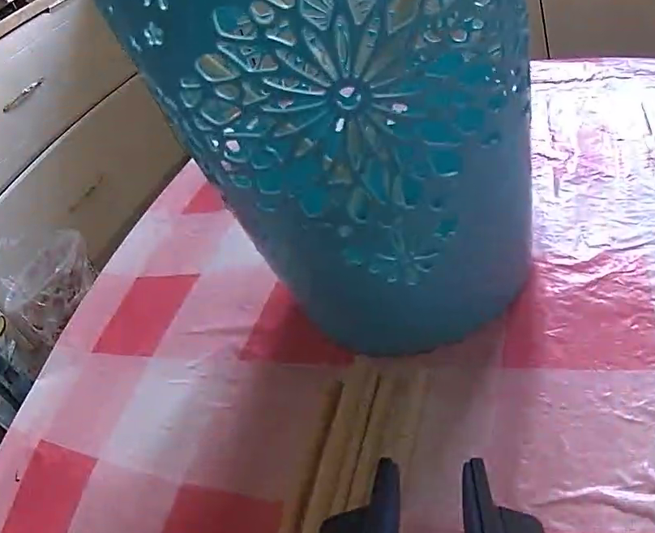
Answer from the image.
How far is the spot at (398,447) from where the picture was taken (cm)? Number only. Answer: 14.9
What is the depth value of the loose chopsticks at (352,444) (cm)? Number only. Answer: 15.7
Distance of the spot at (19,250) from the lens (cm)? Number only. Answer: 97.1
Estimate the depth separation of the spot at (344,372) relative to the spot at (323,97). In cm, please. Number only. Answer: 7.1
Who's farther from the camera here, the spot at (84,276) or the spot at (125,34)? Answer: spot at (84,276)
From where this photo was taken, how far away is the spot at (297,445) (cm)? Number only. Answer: 16.5
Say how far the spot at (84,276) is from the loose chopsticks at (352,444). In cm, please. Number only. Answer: 91.0
